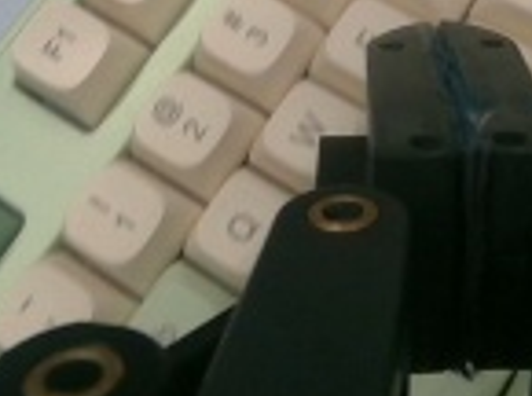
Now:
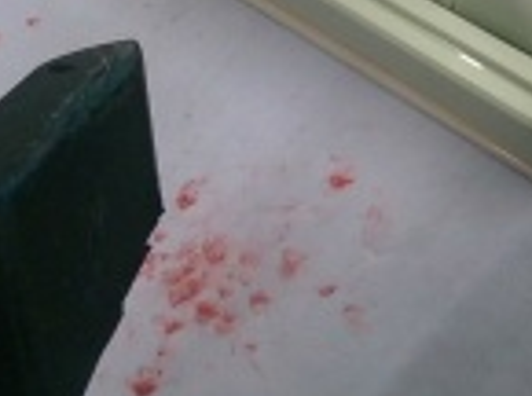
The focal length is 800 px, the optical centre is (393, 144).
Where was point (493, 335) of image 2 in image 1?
out of view
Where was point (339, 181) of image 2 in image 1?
out of view
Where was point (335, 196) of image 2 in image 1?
out of view
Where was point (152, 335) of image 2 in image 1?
out of view
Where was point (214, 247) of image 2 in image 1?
out of view
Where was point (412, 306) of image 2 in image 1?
out of view
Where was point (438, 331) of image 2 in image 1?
out of view
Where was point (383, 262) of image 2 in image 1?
out of view
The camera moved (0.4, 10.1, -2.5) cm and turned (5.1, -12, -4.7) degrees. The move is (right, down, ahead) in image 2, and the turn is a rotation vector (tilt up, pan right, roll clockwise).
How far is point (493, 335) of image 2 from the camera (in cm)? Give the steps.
In image 1: out of view, so can't triangulate
Depth by eye ≈ 12.6 cm
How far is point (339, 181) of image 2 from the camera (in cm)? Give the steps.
In image 1: out of view, so can't triangulate
Depth by eye ≈ 14.7 cm
